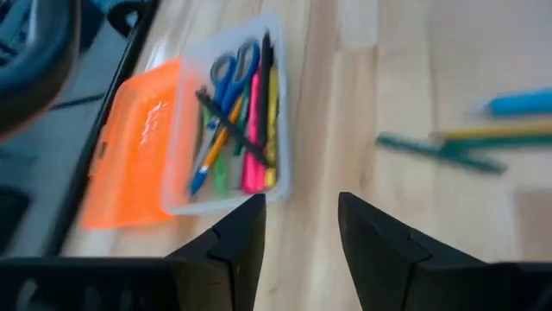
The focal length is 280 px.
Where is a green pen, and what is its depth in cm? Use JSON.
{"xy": [437, 150], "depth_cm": 21.2}
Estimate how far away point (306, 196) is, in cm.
25.0
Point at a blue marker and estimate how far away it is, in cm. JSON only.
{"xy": [520, 103], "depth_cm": 19.2}
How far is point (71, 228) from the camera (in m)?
0.39
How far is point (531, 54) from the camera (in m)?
0.21
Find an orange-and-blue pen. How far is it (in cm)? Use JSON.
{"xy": [211, 155], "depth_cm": 28.7}
